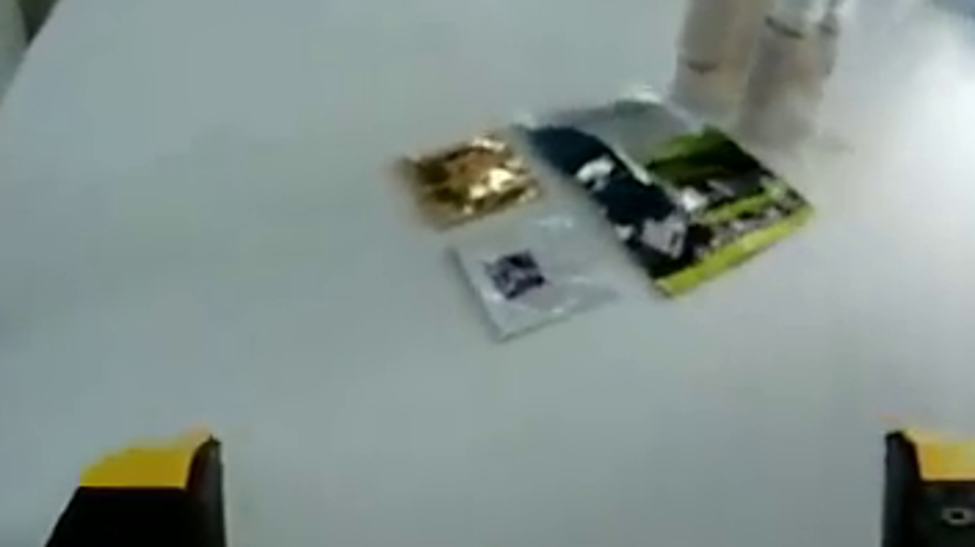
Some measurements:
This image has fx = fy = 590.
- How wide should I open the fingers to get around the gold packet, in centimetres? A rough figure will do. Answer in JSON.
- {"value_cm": 6}
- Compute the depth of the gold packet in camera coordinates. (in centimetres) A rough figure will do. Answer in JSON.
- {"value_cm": 33}
